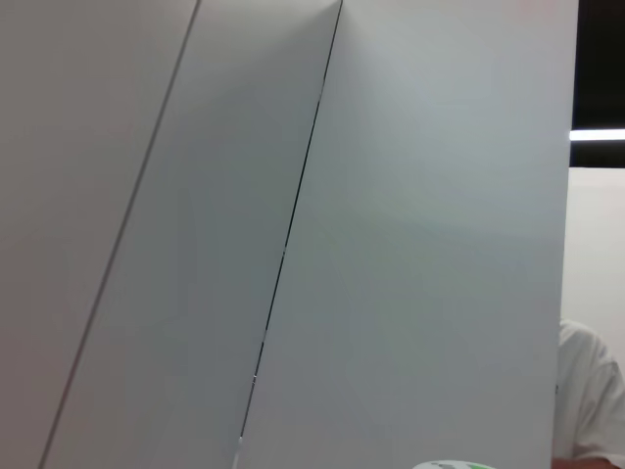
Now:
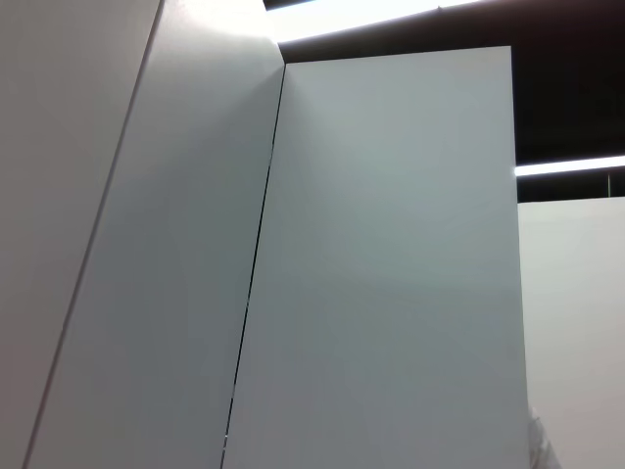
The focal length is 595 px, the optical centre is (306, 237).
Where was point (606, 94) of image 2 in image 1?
out of view
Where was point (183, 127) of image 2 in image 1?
[237, 51]
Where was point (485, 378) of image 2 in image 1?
[517, 326]
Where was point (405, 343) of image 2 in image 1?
[439, 286]
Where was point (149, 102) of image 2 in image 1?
[206, 21]
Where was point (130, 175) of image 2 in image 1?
[184, 93]
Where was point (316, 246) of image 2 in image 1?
[359, 185]
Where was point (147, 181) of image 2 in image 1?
[199, 101]
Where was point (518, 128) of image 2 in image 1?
[578, 90]
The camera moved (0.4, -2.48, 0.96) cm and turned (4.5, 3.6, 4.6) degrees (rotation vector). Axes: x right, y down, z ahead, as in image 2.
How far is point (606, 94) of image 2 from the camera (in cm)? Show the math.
Same point in image 1: out of view, so can't triangulate
Depth ≈ 302.0 cm
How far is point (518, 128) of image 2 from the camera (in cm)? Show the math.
Same point in image 1: (578, 90)
Lens distortion: small
Corrected for the turn = (578, 90) rotated by (-4.5, -3.6, -4.6) degrees = (520, 123)
Disparity in y = 123 - 128 = -5 px, too small to triangulate
Depth ≈ 342.4 cm
